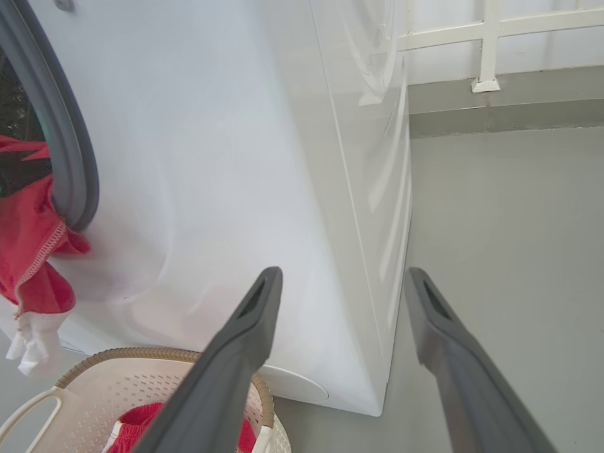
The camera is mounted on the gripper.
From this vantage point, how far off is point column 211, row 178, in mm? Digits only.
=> 173
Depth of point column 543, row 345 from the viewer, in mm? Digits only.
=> 385
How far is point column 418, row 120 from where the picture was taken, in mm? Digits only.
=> 938
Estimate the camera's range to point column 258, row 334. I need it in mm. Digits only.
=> 84
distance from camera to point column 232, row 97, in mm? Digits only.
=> 138
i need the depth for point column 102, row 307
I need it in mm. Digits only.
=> 363
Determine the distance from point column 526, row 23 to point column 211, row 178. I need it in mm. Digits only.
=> 1077
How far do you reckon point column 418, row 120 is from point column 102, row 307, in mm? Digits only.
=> 919
